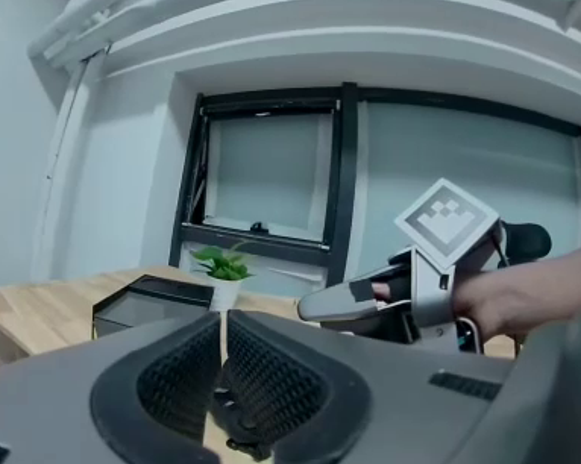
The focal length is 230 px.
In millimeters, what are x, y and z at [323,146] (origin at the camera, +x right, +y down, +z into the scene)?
(208, -491, 1308)

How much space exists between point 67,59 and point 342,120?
189.6cm

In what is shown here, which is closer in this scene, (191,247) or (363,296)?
(363,296)

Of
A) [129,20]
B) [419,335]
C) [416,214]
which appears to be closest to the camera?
[419,335]

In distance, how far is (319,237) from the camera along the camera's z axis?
1.355 metres

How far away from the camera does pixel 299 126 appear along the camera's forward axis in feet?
4.333

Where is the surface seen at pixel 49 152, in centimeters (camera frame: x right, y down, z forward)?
(-152.2, -49.7, 89.0)

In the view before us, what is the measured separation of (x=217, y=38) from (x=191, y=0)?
0.292 m

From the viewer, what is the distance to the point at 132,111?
103.8 cm

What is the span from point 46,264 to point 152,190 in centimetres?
91.6

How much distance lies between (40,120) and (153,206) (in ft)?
4.105

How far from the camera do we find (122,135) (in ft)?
3.440

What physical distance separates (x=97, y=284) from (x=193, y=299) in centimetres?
37.8

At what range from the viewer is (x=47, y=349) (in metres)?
0.228

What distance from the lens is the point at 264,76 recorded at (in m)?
1.074

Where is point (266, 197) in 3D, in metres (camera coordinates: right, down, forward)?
(-0.143, -0.208, 1.390)

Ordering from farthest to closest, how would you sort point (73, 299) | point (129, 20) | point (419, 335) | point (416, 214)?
point (129, 20)
point (73, 299)
point (416, 214)
point (419, 335)

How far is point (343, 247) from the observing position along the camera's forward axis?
1.145 meters

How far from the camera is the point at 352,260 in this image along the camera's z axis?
122.2 cm

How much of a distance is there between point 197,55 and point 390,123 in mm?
1128

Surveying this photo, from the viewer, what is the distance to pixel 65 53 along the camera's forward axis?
0.777 m

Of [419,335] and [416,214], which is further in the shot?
[416,214]

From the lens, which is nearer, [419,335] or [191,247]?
[419,335]
